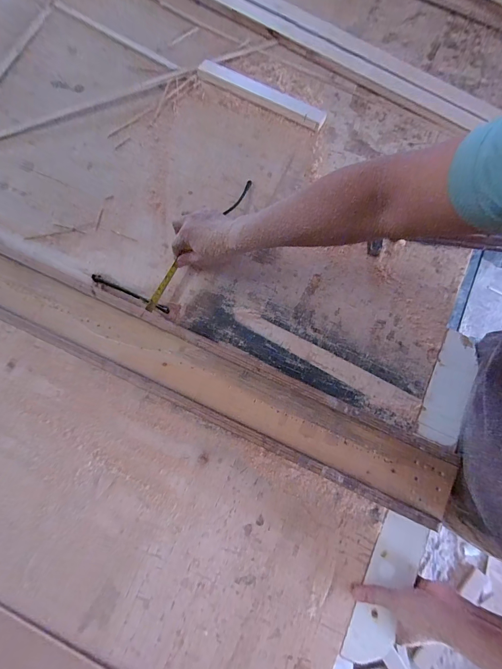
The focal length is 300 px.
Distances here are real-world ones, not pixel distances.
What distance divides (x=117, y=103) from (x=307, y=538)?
0.936 meters

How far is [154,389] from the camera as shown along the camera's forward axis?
1.657 ft

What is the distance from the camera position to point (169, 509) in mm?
499

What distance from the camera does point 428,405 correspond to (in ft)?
1.669

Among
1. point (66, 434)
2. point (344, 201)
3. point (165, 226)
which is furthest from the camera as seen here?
point (165, 226)

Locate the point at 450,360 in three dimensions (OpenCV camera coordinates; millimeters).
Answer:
(357, 47, 522)

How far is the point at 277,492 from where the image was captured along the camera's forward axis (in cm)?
49.0

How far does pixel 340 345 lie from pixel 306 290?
0.120 metres

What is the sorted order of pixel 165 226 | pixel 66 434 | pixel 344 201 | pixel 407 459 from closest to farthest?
pixel 344 201, pixel 407 459, pixel 66 434, pixel 165 226

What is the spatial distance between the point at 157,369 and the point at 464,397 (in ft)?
1.749

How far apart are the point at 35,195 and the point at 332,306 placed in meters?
0.629

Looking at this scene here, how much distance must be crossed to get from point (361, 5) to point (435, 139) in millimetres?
371

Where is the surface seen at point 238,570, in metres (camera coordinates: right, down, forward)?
(-0.019, 0.377, 0.471)

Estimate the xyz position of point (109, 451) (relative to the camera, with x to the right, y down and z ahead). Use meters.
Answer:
(-0.243, 0.202, 0.518)

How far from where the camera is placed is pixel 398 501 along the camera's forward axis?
1.502ft

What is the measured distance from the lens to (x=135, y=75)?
26.54 inches

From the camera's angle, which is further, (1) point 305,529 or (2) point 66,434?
(2) point 66,434

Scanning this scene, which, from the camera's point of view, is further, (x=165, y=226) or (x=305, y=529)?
(x=165, y=226)

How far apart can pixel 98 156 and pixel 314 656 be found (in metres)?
0.973

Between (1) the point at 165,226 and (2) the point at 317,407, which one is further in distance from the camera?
(1) the point at 165,226

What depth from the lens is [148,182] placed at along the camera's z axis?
619mm

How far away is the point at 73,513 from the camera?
501 millimetres

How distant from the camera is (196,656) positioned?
1.468ft
